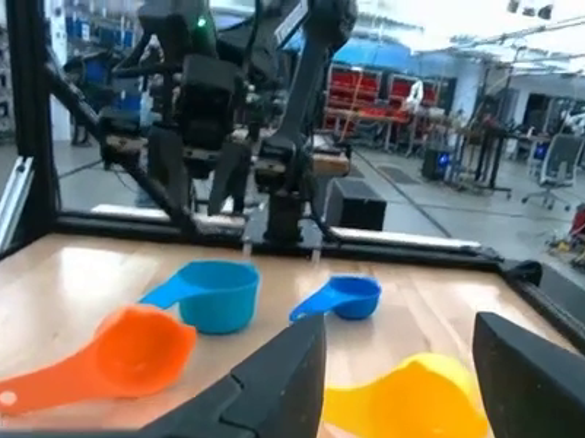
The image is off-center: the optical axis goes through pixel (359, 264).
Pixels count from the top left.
Could you estimate the x, y, z coordinates of the handle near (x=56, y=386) relative to the camera? I'd like them in mm, and the axes are x right, y down, z forward. -225, 93, 352
